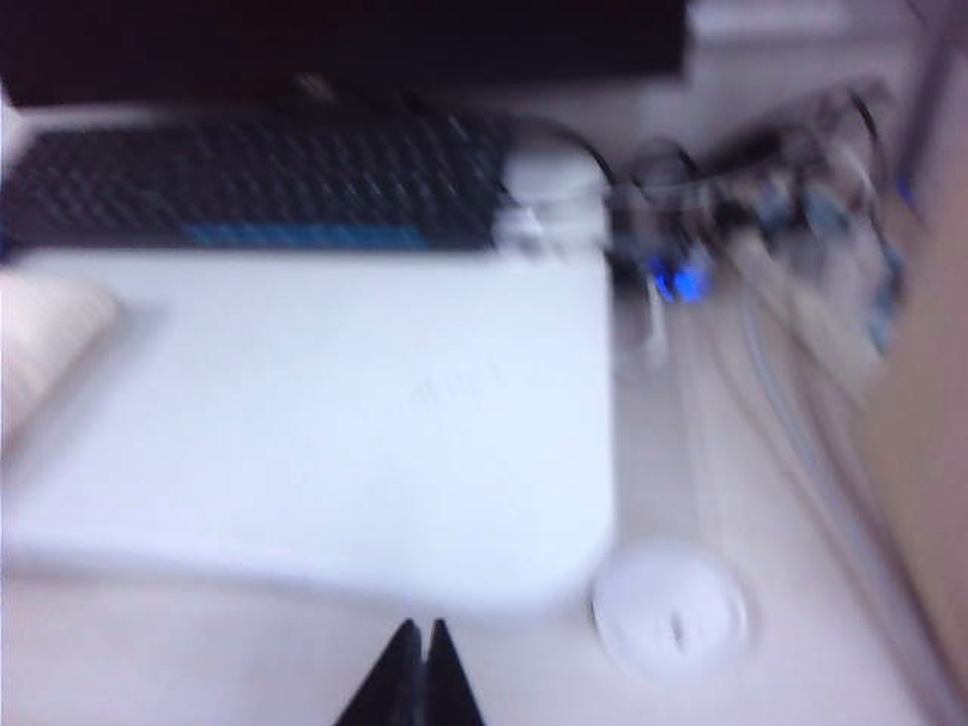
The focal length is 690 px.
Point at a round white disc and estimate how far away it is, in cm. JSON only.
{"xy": [669, 613], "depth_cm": 32.0}
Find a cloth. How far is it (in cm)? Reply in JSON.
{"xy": [46, 356], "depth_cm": 39.5}
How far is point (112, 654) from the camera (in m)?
0.326
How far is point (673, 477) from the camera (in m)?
0.382
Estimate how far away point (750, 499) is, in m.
0.366
